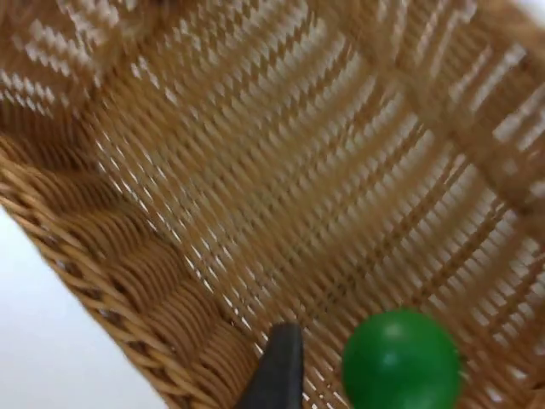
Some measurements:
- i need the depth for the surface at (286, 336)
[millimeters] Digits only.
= 109
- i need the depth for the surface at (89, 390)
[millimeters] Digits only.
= 312
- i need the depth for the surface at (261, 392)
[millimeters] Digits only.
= 87
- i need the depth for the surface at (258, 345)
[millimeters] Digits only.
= 246
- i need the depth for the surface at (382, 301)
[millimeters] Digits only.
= 247
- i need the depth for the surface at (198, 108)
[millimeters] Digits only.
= 271
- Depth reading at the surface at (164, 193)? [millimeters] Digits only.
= 264
